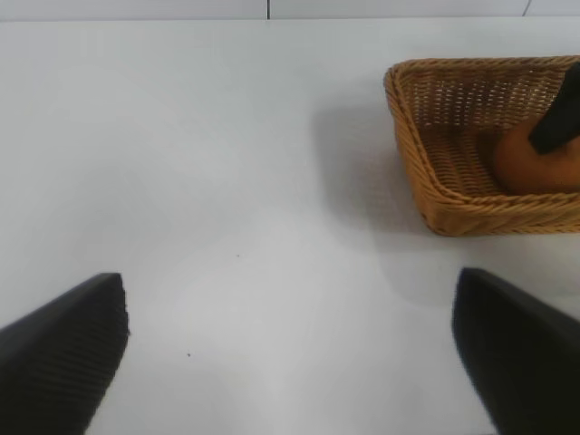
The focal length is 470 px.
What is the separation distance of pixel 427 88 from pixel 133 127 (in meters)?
0.322

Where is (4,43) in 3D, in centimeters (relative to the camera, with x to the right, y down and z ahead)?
(-37.3, -20.7, 60.6)

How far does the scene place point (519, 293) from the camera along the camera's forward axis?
0.105 m

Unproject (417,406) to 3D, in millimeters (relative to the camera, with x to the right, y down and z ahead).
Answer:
(91, 150, 352)

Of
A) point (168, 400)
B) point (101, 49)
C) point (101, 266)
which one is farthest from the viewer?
point (101, 49)

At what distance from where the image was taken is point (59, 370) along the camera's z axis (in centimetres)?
9.2

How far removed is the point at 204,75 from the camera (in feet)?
1.927

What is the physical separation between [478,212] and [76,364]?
326 millimetres

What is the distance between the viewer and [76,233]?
43.2cm

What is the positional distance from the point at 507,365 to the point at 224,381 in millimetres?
292

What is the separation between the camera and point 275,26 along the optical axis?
0.664 m

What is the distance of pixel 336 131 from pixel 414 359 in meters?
0.266

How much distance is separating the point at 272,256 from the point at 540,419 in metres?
0.346

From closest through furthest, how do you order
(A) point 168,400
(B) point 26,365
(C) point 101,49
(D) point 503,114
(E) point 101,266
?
(B) point 26,365 < (A) point 168,400 < (E) point 101,266 < (D) point 503,114 < (C) point 101,49

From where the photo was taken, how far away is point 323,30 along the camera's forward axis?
66.3 cm

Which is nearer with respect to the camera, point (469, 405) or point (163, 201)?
point (469, 405)

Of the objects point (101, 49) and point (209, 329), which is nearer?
point (209, 329)

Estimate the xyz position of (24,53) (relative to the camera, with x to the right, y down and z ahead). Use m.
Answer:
(-0.343, -0.191, 0.596)

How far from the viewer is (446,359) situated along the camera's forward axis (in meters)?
0.375

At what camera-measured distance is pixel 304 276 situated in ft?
1.361

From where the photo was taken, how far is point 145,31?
641mm

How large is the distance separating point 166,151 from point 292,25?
291 millimetres

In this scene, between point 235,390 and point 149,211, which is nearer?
point 235,390
